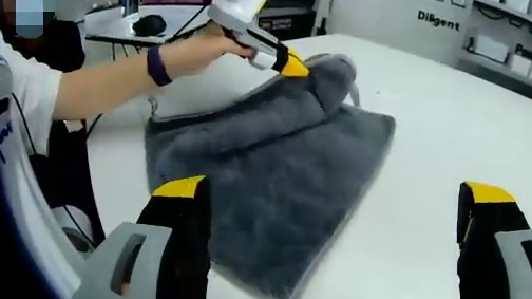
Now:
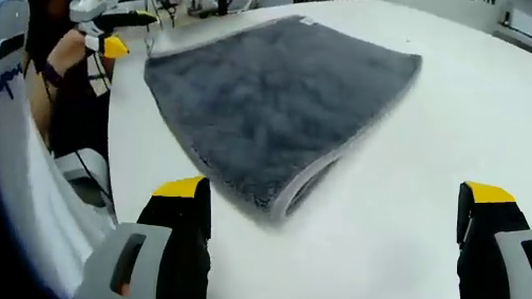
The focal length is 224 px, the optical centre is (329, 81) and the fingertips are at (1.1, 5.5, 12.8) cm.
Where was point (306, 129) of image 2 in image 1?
[298, 217]
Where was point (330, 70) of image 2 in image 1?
[311, 144]
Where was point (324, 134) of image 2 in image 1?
[316, 223]
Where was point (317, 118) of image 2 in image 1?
[306, 203]
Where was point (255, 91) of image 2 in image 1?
[244, 176]
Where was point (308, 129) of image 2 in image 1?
[300, 217]
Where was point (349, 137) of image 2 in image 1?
[339, 222]
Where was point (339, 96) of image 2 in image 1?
[323, 175]
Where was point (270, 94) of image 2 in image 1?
[259, 180]
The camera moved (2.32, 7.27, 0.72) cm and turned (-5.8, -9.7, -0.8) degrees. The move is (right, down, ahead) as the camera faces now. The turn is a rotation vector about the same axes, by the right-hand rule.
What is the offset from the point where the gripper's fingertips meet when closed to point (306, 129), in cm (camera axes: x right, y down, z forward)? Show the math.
Match in image 1: (298, 217)
Lens distortion: too large to triangulate
Depth ≈ 20.1 cm
Right of the camera = (x - centre x) · depth / focal length = (306 - 329) · 20.1 / 224 = -2.1 cm
Down from the camera = (y - centre y) · depth / focal length = (129 - 81) · 20.1 / 224 = 4.3 cm
Offset = (right, down, depth) - fingertips = (-2.1, 4.3, 20.1) - (1.1, 5.5, 12.8) = (-3.2, -1.2, 7.3) cm
Between the fingers? no
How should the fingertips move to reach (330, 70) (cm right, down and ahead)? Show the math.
Match in image 1: (311, 144)
Lens distortion: small
With the camera's turn undone = (311, 144) rotated by (5.8, 9.7, 0.8) degrees = (348, 120)
Shift in y = 120 - 70 = 50 px
Pixels from centre = 120 - 81 = 39 px
Depth = (focal length · move down - pixels from centre · move ahead) / shift = (224 · 7.27 - 39 · 0.72) / 50 = (1628.48 - 28.08) / 50 = 1600.4 / 50 = 32.0 cm
Right of the camera = (x - centre x) · depth / focal length = (330 - 329) · 32.0 / 224 = 0.1 cm
Down from the camera = (y - centre y) · depth / focal length = (70 - 81) · 32.0 / 224 = -1.6 cm
Offset = (right, down, depth) - fingertips = (0.1, -1.6, 32.0) - (1.1, 5.5, 12.8) = (-1.0, -7.1, 19.2) cm
Between the fingers? no
